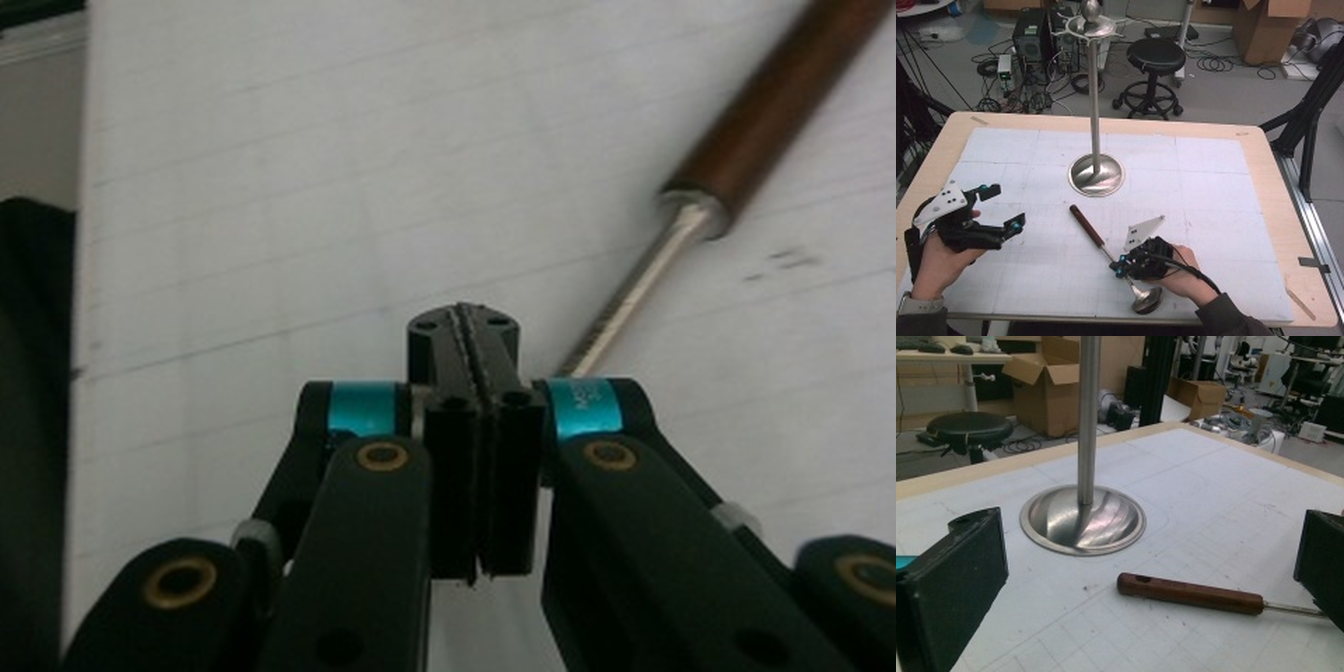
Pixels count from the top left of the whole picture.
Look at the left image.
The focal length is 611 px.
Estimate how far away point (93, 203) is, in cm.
16.3
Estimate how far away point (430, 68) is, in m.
0.17
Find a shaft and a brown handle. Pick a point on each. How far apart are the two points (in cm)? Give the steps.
Shaft: pixel (639, 286), depth ≈ 12.9 cm
Brown handle: pixel (779, 107), depth ≈ 13.3 cm
Difference across the image ≈ 5.2 cm
Depth difference = 13.3 - 12.9 = 0.4 cm
Distance = sqrt(difference across the image^2 + depth difference^2) = sqrt(5.2^2 + 0.4^2) = 5.2 cm
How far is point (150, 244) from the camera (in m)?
0.15
